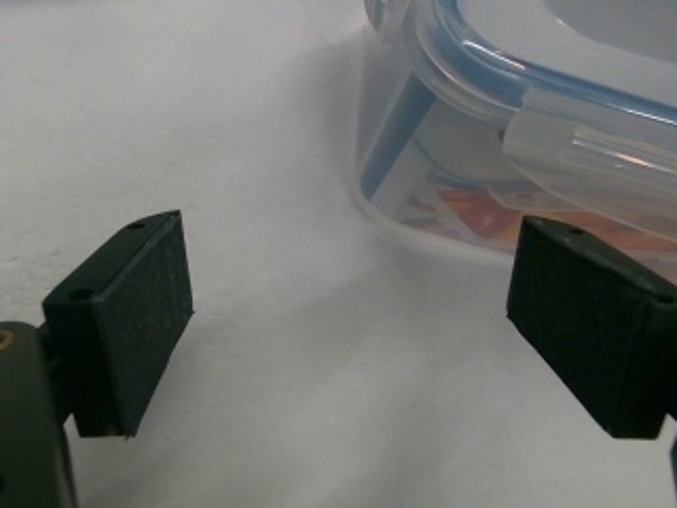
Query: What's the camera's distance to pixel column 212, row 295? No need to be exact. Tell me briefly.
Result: Somewhere near 0.12 metres.
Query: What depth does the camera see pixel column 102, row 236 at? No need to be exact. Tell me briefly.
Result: 0.12 metres, roughly.
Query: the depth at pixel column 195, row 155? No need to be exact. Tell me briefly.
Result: I'd estimate 0.14 metres.
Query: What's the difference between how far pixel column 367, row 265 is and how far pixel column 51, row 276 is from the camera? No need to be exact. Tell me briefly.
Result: Roughly 0.03 metres.
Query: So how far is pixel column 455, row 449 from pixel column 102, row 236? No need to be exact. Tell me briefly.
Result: 0.11 metres or so.
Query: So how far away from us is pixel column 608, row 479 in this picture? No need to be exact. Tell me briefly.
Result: It's about 0.13 metres away.
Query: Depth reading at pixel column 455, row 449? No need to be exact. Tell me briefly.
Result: Roughly 0.12 metres.
